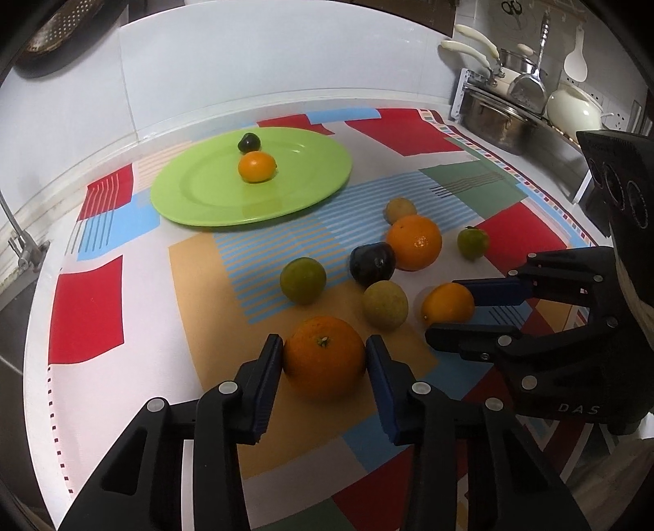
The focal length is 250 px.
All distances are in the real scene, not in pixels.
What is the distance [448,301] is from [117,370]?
21.2 cm

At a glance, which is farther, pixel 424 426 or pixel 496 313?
pixel 496 313

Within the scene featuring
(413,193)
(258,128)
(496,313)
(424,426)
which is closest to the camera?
(424,426)

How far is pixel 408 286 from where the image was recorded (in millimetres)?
169

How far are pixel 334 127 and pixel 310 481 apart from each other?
444 millimetres

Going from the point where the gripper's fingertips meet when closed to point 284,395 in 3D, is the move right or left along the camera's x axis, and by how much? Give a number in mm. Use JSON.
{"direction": "left", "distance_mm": 20}

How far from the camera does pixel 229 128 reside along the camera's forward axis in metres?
0.317

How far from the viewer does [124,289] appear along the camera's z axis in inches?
6.03

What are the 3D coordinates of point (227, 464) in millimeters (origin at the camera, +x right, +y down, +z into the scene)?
(-23, 45, 45)

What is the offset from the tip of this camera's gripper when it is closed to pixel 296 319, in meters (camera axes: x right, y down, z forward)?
(-0.017, -0.010, 0.019)

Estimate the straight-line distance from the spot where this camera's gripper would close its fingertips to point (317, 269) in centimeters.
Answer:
4.2

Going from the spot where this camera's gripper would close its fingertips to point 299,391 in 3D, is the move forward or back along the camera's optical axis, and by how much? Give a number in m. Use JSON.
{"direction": "back", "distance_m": 0.024}

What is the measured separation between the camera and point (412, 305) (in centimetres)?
15.9

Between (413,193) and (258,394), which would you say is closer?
(258,394)

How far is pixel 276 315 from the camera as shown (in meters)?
0.150

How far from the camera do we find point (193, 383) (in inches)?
4.68

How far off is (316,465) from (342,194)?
0.724 feet

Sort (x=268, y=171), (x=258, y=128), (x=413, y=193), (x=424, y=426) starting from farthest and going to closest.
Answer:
(x=258, y=128) → (x=413, y=193) → (x=268, y=171) → (x=424, y=426)

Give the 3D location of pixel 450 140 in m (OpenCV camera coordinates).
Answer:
(0.246, -0.266, 0.391)

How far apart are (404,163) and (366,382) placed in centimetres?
28.0

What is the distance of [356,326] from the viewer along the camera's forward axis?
0.148 meters

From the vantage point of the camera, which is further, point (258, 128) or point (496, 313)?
point (258, 128)

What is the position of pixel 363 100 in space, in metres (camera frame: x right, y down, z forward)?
(0.076, -0.343, 0.394)

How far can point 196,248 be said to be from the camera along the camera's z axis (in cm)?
18.3

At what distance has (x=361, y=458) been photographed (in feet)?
0.330

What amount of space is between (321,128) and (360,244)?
27.4 centimetres

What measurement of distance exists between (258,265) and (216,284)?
3.3 cm
